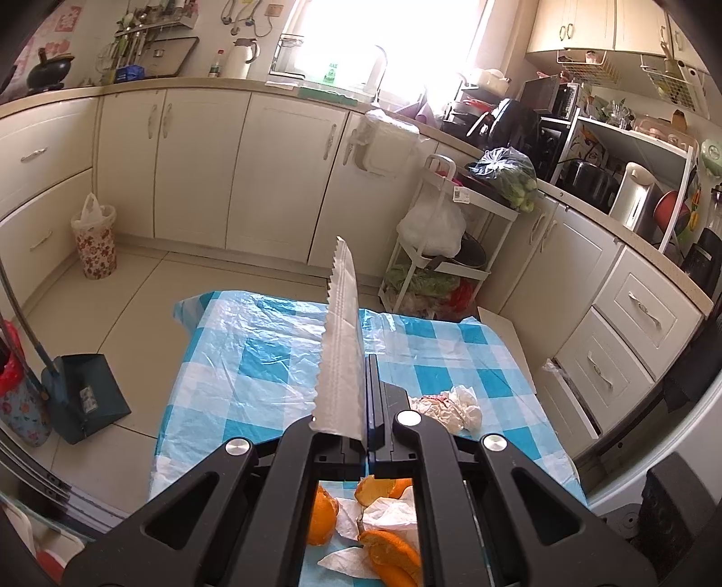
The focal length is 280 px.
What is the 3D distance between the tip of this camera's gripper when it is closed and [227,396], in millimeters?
185

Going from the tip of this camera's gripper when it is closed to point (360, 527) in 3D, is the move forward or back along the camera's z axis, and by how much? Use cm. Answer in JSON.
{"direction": "forward", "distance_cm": 2.8}

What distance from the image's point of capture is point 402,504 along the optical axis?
0.182 m

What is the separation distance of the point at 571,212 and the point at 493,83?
862mm

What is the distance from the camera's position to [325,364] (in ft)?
0.287

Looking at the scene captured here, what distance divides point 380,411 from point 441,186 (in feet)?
2.865

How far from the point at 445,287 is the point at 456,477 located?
1070 millimetres

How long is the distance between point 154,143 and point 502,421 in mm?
1336

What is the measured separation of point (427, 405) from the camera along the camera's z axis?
274 mm

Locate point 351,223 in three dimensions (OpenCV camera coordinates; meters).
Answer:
(-0.031, -0.282, 1.095)

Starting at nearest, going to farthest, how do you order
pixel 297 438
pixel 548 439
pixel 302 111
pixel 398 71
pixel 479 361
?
pixel 297 438 < pixel 548 439 < pixel 479 361 < pixel 302 111 < pixel 398 71

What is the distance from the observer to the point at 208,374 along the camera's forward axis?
0.826 feet

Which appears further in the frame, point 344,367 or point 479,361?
point 479,361

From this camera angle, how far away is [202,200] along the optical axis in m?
0.950

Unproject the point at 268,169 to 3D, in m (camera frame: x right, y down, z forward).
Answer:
(-0.340, -0.463, 0.930)

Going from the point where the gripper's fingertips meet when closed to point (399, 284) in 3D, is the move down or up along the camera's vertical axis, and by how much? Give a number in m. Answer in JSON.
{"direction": "up", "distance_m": 0.068}

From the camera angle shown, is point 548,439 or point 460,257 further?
point 460,257

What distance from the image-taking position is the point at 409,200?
1.054m

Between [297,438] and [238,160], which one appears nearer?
[297,438]

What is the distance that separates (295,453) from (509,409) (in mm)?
381

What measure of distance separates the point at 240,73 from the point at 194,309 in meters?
1.269

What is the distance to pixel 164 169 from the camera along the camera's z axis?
830mm

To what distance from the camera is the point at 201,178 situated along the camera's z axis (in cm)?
89.4

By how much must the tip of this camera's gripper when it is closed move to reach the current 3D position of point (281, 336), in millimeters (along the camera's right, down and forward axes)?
(-96, 19, 205)

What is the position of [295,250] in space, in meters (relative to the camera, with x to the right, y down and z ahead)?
(-0.270, -0.180, 1.149)

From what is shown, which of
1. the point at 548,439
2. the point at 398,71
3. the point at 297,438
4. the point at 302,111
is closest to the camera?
the point at 297,438

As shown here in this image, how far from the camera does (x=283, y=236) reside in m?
1.100
